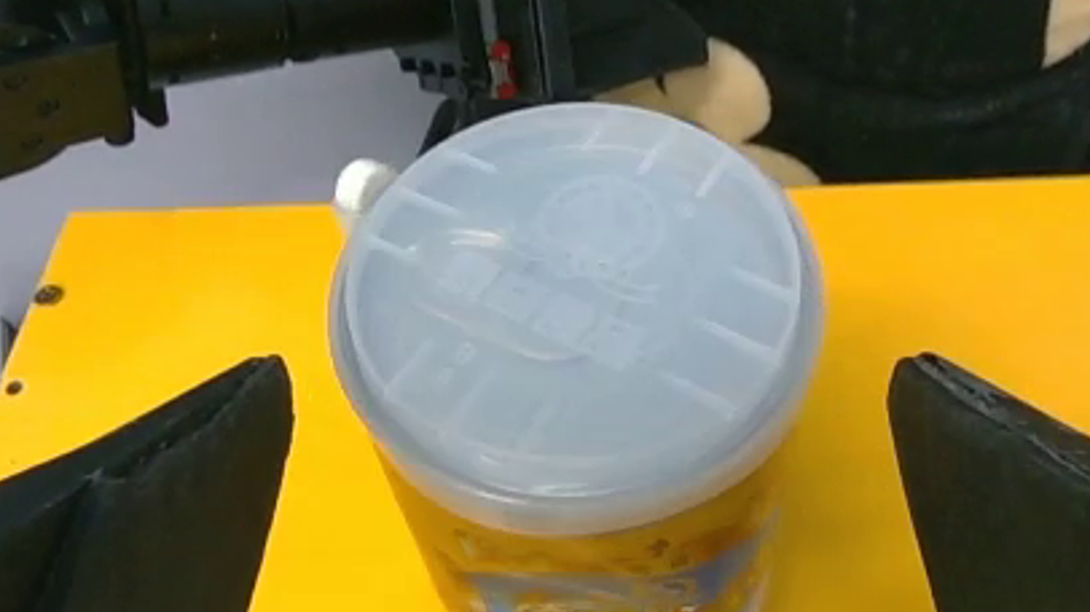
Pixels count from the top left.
<question>Is the lid more than 10 cm wide, edge to edge? Write 1 for yes and 0 for no.</question>
<answer>0</answer>
<question>How far back from the lens is the lid? Reply in plain English.</question>
<answer>The lid sits about 13.2 cm away.</answer>
